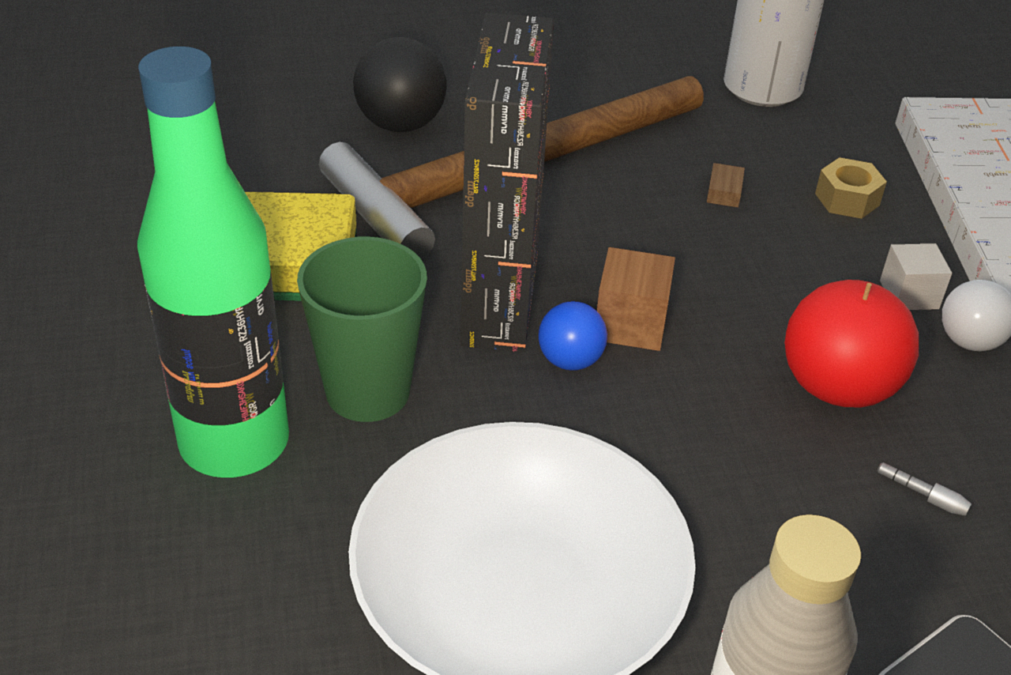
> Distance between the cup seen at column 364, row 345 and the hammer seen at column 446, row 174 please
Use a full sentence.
The distance of the cup seen at column 364, row 345 from the hammer seen at column 446, row 174 is about 22.4 cm.
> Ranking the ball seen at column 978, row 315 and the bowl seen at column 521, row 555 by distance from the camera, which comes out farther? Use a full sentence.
From the camera's viewpoint, the farther of the ball seen at column 978, row 315 and the bowl seen at column 521, row 555 is the ball.
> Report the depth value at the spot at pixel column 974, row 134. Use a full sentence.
The range from the camera to the spot at pixel column 974, row 134 is 90.1 cm.
